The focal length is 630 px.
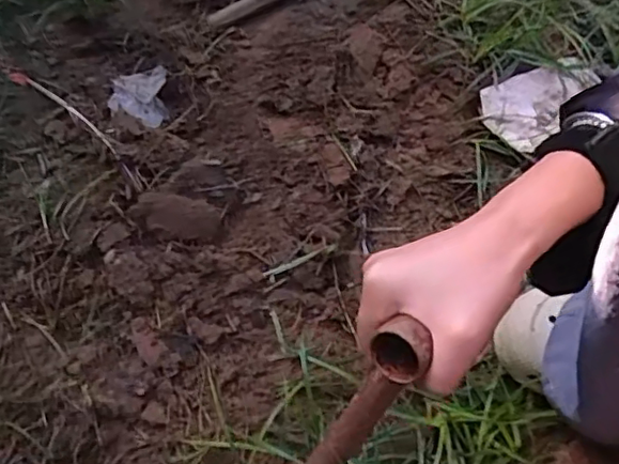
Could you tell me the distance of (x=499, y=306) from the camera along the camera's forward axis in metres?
0.320

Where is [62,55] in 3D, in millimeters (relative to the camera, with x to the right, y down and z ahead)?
(-275, -197, 685)

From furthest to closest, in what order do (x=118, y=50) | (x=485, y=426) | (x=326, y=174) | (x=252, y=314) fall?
(x=118, y=50), (x=326, y=174), (x=252, y=314), (x=485, y=426)

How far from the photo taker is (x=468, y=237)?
1.103 ft

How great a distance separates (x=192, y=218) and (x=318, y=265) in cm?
12.1

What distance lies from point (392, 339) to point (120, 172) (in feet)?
1.152

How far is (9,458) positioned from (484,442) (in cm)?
36.2

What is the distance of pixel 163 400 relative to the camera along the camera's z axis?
0.496 meters

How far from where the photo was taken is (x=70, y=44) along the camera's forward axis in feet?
2.272

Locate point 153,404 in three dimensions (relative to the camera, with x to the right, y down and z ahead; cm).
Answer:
(-12.4, 13.7, 49.2)

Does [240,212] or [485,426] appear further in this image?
[240,212]

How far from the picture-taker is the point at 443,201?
0.633 meters

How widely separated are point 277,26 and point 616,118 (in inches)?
19.15

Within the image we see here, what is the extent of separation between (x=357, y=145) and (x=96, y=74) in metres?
0.289

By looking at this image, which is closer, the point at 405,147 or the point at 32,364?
the point at 32,364

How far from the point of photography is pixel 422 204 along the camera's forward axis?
63.2 centimetres

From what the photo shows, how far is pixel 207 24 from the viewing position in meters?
0.730

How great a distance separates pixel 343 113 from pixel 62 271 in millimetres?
323

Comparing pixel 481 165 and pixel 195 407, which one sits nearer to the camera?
pixel 195 407

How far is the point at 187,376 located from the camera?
513 mm

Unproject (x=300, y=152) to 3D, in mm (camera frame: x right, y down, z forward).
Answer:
(-9, -82, 644)

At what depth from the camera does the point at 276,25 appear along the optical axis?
2.453 feet

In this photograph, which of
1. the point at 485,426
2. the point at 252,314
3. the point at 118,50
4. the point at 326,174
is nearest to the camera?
the point at 485,426
